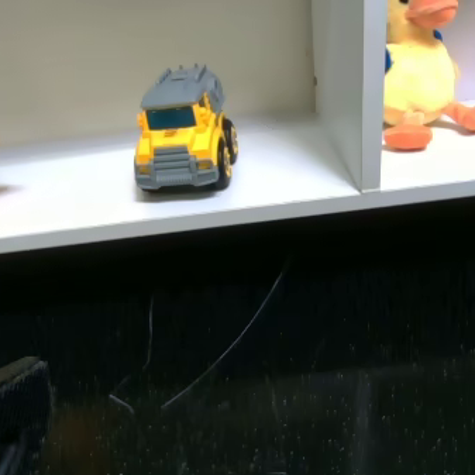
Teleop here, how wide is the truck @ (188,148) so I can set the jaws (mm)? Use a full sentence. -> Width-wise, the truck @ (188,148) comes in at 74 mm.
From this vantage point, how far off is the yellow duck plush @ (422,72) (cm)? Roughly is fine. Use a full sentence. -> Relative to the camera, the yellow duck plush @ (422,72) sits at a depth of 33 cm.
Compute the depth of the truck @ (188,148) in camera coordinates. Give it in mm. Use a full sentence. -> In this image, the depth of the truck @ (188,148) is roughly 301 mm.
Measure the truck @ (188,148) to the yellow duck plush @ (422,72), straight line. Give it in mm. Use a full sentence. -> The Euclidean distance from the truck @ (188,148) to the yellow duck plush @ (422,72) measures 182 mm.
